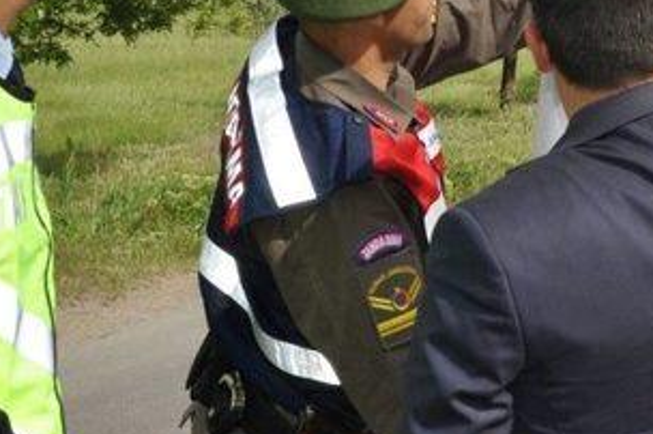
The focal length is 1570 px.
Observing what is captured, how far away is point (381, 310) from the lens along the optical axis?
2200 millimetres

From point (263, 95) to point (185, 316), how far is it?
18.7 feet

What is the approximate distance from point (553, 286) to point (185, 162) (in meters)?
11.5

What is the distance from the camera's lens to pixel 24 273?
2.23m

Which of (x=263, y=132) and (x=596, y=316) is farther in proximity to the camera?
(x=263, y=132)

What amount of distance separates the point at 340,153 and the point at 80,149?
40.6ft

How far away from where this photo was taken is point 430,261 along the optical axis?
1879 millimetres

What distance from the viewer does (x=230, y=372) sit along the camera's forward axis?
2.55 meters

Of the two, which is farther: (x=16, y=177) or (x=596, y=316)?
(x=16, y=177)

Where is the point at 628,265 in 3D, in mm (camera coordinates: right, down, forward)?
(350, 57, 1805)

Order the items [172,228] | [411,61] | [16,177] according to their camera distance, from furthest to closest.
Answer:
[172,228], [411,61], [16,177]

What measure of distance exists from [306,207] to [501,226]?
482 mm

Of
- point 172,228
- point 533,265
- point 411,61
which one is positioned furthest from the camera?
point 172,228

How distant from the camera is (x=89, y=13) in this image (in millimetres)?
11847

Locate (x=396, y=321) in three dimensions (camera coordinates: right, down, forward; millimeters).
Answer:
(98, 146, 2209)

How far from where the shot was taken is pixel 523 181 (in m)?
1.85

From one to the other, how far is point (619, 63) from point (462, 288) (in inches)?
13.2

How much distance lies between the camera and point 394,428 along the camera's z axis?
2240 millimetres

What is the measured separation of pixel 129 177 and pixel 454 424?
33.7 ft

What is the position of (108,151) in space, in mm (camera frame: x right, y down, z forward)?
(-1970, -598, 14461)

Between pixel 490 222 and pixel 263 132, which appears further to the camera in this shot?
pixel 263 132

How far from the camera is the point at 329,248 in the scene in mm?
2221

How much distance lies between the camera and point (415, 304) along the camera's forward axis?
7.28ft
